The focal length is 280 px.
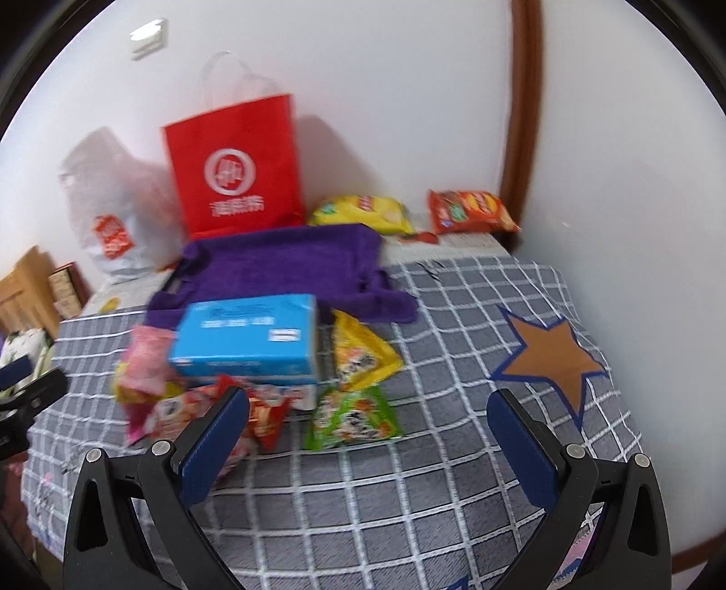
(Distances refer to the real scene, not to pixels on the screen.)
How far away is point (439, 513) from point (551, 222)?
56.5 cm

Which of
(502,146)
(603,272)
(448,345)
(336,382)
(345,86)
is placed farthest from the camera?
(502,146)

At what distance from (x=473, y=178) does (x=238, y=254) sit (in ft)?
1.76

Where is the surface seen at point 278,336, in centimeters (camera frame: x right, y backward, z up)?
(-8.3, -25.2, -2.6)

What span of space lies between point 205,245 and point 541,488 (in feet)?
1.84

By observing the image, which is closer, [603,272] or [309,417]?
[309,417]

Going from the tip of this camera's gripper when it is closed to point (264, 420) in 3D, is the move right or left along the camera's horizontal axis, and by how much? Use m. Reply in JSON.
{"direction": "left", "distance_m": 0.091}

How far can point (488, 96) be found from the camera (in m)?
0.44

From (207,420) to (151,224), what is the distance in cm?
50.9

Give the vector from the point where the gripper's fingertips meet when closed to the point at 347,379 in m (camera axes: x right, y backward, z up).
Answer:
(-0.021, -0.140, -0.033)

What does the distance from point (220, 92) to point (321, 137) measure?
0.24 metres

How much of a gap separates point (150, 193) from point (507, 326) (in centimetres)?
64.2

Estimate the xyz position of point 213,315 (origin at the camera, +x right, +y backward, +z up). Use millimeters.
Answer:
(-167, -270, -7)

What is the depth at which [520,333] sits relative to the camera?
1.069ft

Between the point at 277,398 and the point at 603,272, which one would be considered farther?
the point at 603,272

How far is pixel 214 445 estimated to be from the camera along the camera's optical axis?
0.07 m

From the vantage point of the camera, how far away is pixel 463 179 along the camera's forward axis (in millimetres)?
573

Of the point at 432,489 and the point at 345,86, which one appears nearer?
the point at 432,489

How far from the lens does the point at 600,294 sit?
14.63 inches

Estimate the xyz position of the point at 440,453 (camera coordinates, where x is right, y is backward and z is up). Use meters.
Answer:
(0.064, -0.219, -0.128)

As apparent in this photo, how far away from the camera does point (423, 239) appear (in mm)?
510

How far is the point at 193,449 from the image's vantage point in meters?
0.06

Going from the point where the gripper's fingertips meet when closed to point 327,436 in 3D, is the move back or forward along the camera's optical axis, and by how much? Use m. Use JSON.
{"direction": "forward", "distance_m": 0.085}

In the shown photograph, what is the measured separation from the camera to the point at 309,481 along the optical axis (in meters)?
0.20

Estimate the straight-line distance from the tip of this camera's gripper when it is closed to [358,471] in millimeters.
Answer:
128

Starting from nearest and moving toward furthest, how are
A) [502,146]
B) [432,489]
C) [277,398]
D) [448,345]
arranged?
[432,489], [277,398], [448,345], [502,146]

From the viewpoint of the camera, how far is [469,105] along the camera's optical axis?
45.4 centimetres
